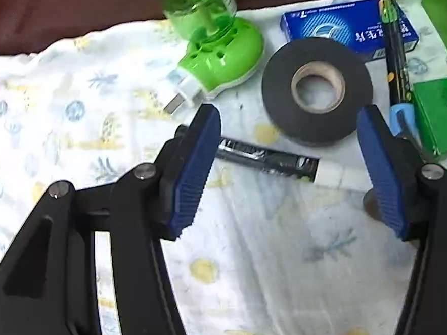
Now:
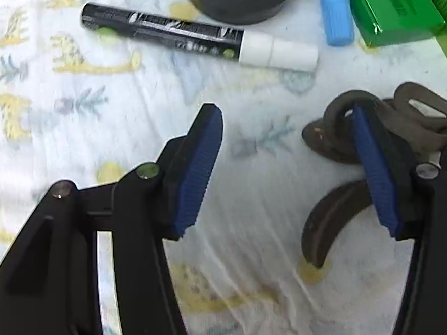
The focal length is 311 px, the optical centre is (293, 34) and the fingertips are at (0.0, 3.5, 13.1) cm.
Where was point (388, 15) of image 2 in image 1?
out of view
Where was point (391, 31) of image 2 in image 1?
out of view
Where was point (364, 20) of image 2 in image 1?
[426, 140]
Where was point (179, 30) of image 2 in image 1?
[263, 158]
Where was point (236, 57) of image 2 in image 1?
[312, 180]
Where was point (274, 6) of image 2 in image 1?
[347, 133]
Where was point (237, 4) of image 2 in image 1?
[313, 131]
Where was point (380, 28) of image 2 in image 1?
[439, 150]
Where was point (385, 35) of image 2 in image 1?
[443, 154]
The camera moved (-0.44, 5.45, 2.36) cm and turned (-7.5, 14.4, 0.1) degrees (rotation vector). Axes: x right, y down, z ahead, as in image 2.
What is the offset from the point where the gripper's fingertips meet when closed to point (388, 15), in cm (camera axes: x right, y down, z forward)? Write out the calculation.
Match in image 1: out of view, so can't triangulate
Estimated depth ≈ 18.8 cm
Right of the camera ≈ 5.9 cm
Down from the camera ≈ -1.1 cm
From the fingertips = (right, down, depth) - fingertips = (5.9, -1.1, 18.8) - (0.0, 3.5, 13.1) = (5.9, -4.6, 5.7) cm
Between the fingers? no
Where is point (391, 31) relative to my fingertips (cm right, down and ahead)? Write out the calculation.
Match in image 1: out of view, so can't triangulate
Estimated depth ≈ 18.4 cm
Right of the camera ≈ 6.0 cm
Down from the camera ≈ -0.2 cm
From the fingertips = (right, down, depth) - fingertips = (6.0, -0.2, 18.4) - (0.0, 3.5, 13.1) = (6.0, -3.7, 5.3) cm
Between the fingers? no
